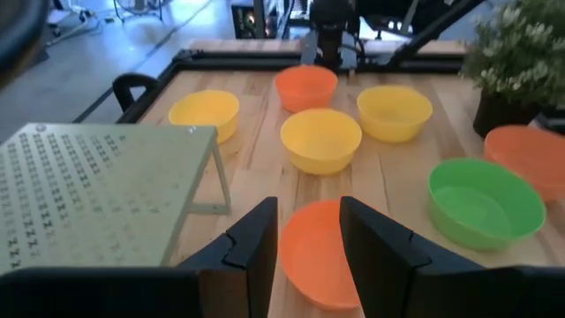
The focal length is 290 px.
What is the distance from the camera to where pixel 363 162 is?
443mm

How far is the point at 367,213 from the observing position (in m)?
0.089

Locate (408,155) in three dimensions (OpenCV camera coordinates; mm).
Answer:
(194, -10, 448)

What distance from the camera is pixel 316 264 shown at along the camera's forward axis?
323 mm

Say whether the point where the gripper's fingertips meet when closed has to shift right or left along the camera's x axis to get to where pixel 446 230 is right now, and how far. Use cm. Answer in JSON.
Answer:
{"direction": "right", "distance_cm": 18.1}

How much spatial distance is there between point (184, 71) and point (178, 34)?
310.6cm

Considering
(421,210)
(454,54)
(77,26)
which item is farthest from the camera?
(77,26)

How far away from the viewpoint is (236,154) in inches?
18.55

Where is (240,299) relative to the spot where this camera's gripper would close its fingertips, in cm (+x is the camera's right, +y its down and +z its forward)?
(-1.8, 0.7, -5.5)

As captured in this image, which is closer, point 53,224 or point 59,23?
point 53,224

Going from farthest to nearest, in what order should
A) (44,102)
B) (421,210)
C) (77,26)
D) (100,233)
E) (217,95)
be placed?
(77,26)
(44,102)
(217,95)
(421,210)
(100,233)

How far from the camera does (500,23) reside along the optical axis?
0.362 meters

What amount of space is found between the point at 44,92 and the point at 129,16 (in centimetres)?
205.4

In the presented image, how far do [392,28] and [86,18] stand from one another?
405.4cm

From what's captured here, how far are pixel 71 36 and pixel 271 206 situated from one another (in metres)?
4.631

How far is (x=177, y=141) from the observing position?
0.927 ft

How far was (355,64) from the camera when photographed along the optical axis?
640mm

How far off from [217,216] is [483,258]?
0.323 m

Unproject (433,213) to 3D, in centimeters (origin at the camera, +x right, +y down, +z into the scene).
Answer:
(18.1, 6.2, 34.6)

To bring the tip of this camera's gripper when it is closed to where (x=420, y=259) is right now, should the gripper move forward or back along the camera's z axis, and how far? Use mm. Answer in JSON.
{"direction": "back", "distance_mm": 48}

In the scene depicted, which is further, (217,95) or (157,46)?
(157,46)

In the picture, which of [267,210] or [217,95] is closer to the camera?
[267,210]

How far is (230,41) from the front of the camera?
2.680 feet

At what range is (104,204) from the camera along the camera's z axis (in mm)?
229

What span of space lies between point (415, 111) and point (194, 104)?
0.393 meters

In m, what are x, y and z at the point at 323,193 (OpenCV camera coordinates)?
(0.055, 0.045, 0.402)

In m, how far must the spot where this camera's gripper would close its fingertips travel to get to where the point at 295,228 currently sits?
0.221
